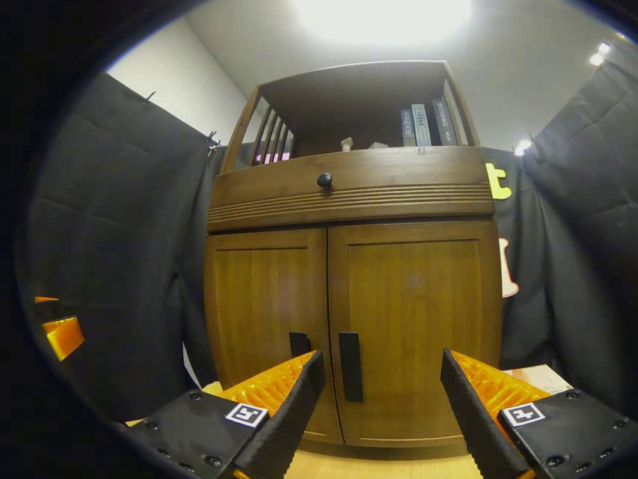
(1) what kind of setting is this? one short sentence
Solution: it's an indoor space with dark curtains hung along the sides.
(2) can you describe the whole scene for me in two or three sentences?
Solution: a tall brown wooden cabinet stands in the middle, with two closed doors, a drawer above them and an open shelf on top holding a few book-like items. dark curtains hang on both sides, and a bright light shines from the ceiling. two black and orange gripper fingers reach in from the bottom.
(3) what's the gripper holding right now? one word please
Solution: nothing
(4) How far is point (298, 174) from me, looking through this camera? [inches] Round it.
Solution: 17 inches
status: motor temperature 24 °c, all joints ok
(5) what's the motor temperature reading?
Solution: 24 °c
